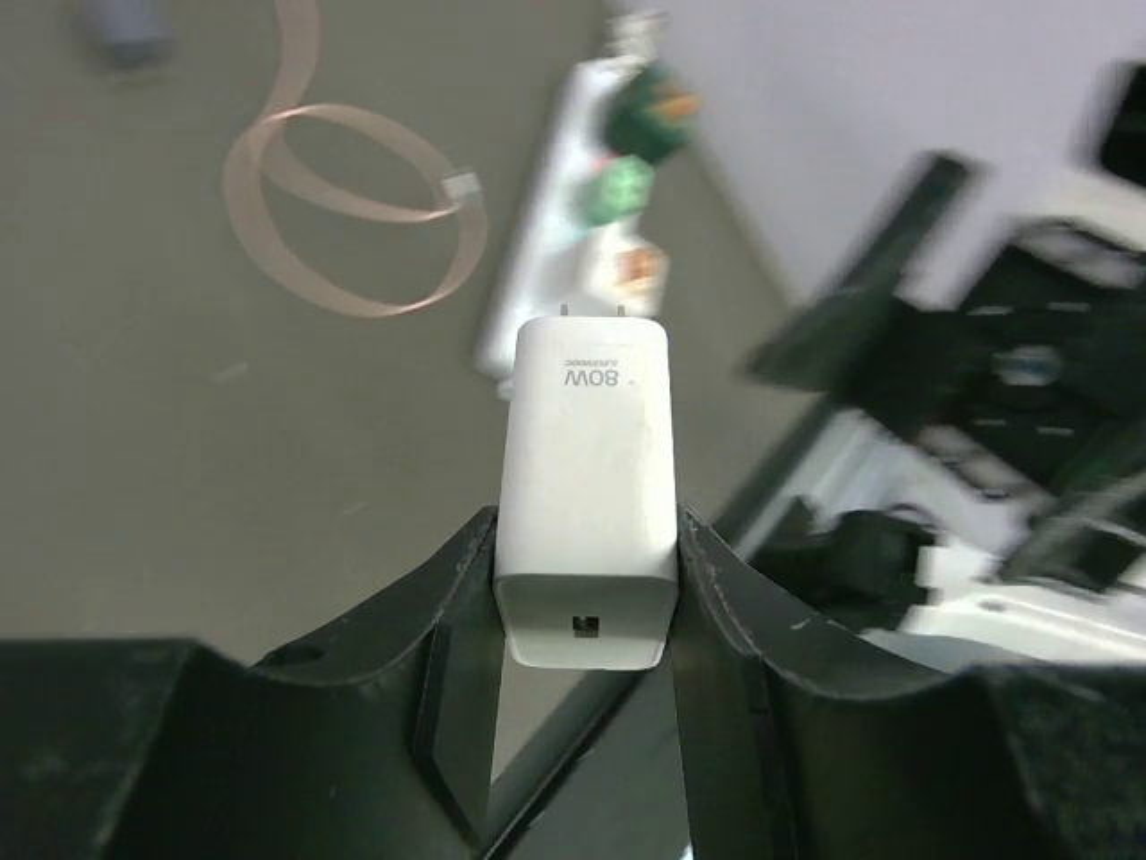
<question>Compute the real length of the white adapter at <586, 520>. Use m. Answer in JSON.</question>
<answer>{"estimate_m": 0.071}</answer>
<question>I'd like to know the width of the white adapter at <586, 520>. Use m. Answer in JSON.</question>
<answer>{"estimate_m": 0.030}</answer>
